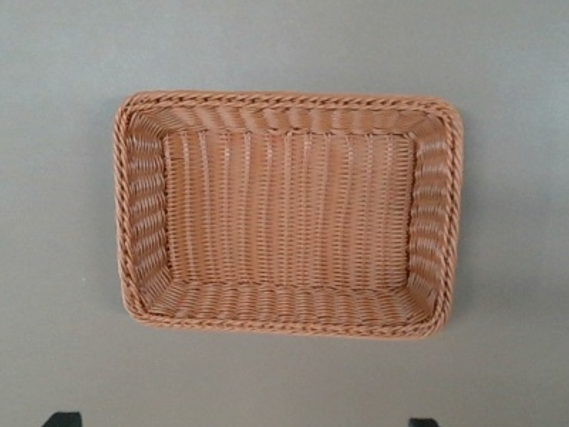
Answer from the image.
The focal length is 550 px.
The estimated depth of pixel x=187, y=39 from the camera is 60 centimetres.
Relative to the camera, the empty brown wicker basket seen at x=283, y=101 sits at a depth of 54 centimetres.
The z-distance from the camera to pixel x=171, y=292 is 62 centimetres.
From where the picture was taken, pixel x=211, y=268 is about 63 centimetres away.
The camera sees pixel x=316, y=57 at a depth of 59 centimetres.
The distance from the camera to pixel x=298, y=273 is 63 centimetres.
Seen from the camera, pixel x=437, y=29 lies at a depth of 58 centimetres.
